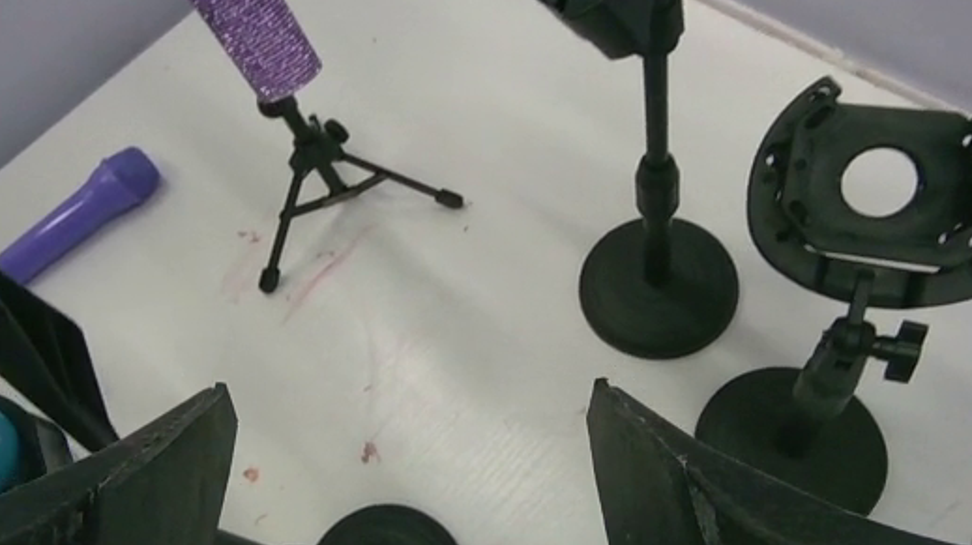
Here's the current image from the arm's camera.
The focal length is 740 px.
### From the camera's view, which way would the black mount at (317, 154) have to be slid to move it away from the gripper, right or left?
left

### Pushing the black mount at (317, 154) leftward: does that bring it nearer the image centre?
no

